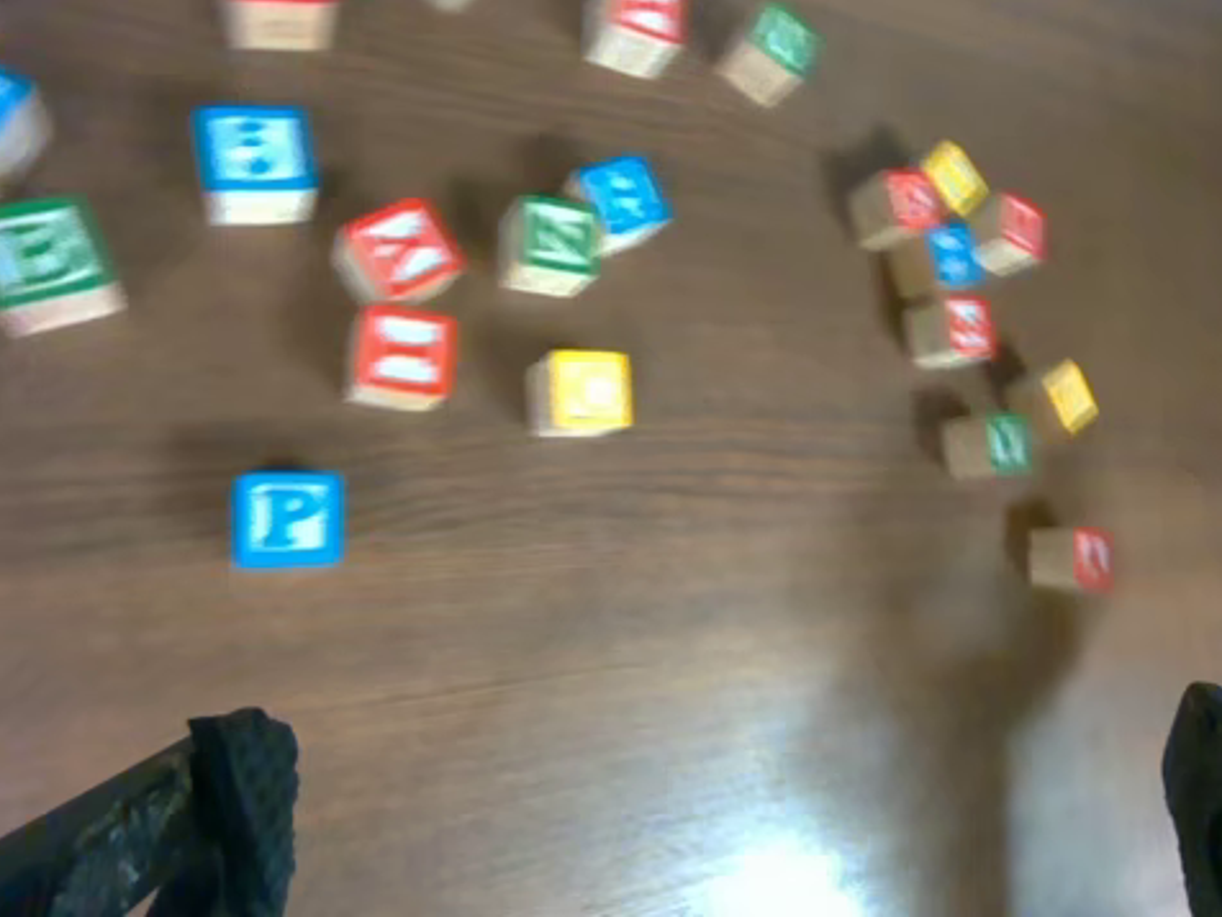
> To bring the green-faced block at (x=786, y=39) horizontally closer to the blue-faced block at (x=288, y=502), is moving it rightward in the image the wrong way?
yes
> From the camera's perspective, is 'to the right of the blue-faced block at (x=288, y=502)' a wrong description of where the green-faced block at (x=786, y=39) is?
no
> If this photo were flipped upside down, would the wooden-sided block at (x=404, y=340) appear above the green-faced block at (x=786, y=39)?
yes
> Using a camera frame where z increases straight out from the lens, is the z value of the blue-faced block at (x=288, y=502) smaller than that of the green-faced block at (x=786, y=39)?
yes
